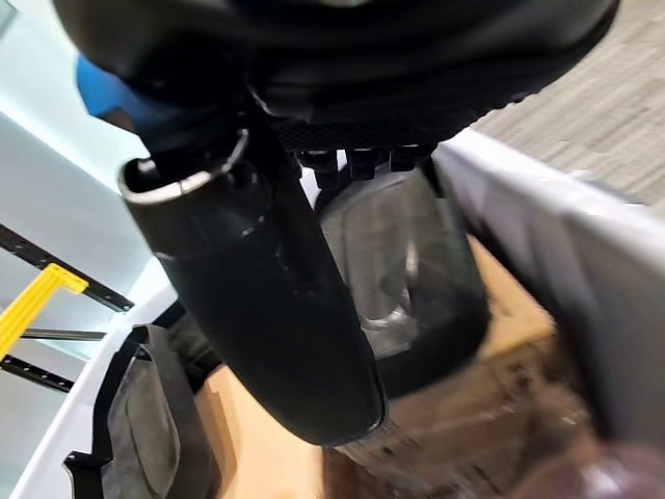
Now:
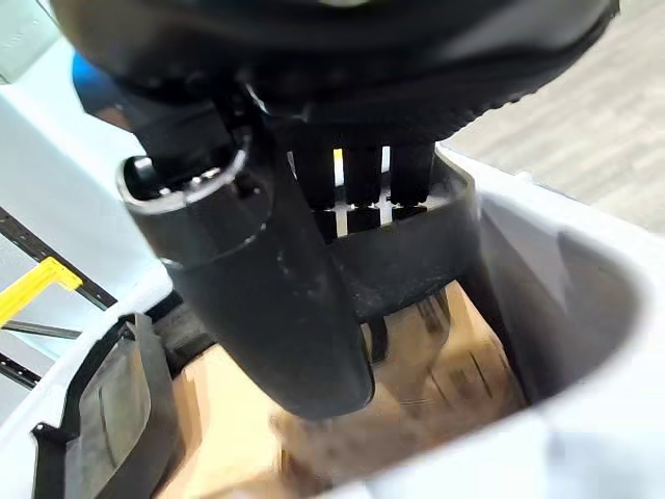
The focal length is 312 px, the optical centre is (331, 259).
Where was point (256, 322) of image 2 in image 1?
on the gripper
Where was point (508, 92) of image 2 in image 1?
on the gripper
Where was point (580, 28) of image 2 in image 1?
on the gripper
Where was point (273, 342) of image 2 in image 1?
on the gripper
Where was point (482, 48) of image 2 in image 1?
on the gripper
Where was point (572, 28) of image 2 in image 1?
on the gripper
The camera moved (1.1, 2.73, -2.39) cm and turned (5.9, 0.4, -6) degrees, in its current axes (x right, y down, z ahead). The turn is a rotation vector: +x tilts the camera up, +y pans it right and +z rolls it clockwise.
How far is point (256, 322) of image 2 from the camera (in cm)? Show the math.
Match in image 1: it moves with the camera, so can't triangulate
Depth by eye ≈ 6.3 cm
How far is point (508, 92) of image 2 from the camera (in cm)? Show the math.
Match in image 1: it moves with the camera, so can't triangulate
Depth by eye ≈ 6.2 cm
